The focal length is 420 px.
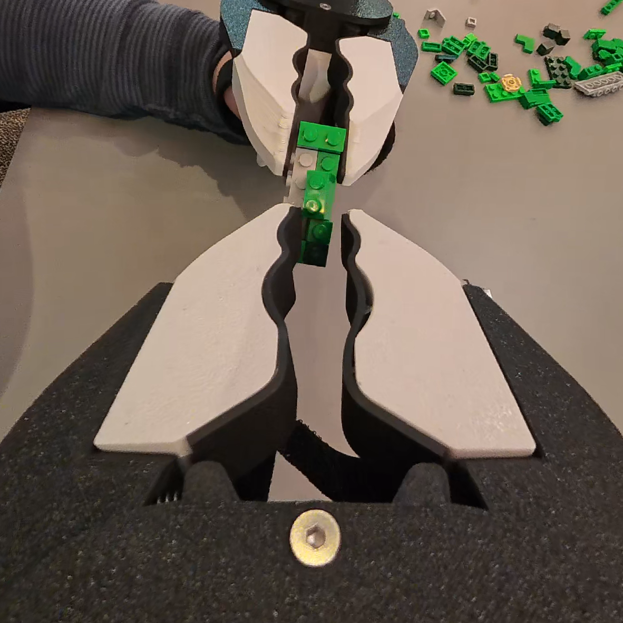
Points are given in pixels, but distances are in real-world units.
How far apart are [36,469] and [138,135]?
0.273 meters

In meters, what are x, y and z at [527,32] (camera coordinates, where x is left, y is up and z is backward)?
(-0.193, 0.249, -0.339)

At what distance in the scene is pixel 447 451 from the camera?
0.066 m

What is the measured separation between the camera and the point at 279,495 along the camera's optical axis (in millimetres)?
246

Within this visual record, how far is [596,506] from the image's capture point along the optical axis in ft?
0.198

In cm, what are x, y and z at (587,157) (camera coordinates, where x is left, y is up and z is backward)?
(-21.9, 12.2, -31.5)

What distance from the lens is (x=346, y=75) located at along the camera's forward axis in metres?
0.170

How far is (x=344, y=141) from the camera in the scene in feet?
0.458

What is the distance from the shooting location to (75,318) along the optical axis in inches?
9.97

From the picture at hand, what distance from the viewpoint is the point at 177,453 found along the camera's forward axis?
6.7 cm

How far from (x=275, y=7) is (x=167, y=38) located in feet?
0.295

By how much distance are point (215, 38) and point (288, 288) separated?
20.3cm

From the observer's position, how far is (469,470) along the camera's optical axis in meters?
0.065

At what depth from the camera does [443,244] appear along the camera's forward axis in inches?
11.31

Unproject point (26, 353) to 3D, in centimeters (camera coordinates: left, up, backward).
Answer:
(15.8, -2.1, -24.7)

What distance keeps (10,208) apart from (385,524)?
0.299 meters
